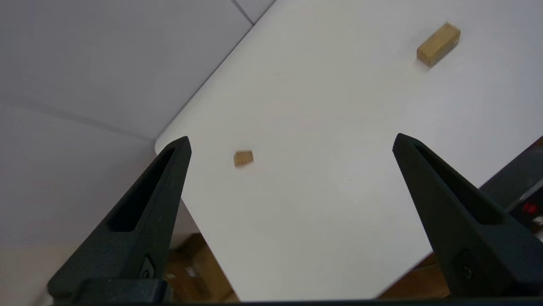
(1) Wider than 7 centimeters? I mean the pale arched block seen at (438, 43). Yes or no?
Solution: No.
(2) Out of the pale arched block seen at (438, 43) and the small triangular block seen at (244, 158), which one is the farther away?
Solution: The small triangular block.
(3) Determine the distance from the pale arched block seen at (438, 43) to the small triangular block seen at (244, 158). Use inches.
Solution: 16.3 inches.
